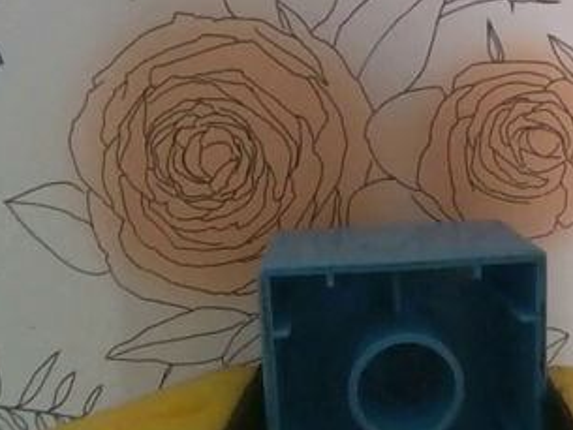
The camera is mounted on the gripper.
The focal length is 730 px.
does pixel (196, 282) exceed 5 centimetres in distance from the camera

Yes.

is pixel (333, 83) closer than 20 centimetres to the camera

Yes.

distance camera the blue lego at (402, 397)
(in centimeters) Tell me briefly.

Estimated at 9 centimetres.

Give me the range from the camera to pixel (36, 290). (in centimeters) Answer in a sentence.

The camera is 11 centimetres from pixel (36, 290).

